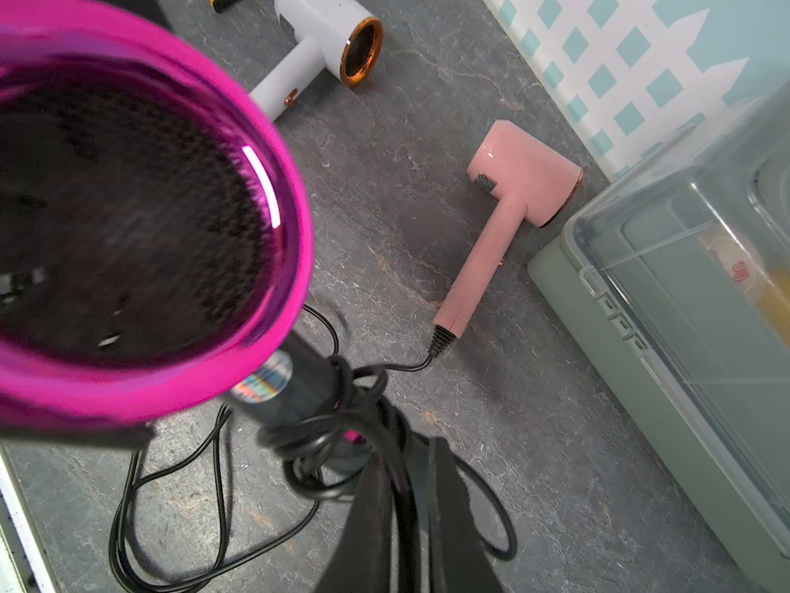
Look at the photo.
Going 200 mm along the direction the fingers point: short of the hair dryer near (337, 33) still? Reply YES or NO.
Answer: YES
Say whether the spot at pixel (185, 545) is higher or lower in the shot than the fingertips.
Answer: In the shot, the spot at pixel (185, 545) appears lower than the fingertips.
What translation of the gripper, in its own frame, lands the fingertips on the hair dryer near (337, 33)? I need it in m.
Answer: It's 0.074 m to the left, 0.152 m up and 0.377 m forward in the gripper's frame.
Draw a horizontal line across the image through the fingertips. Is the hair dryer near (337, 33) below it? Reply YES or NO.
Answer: NO.
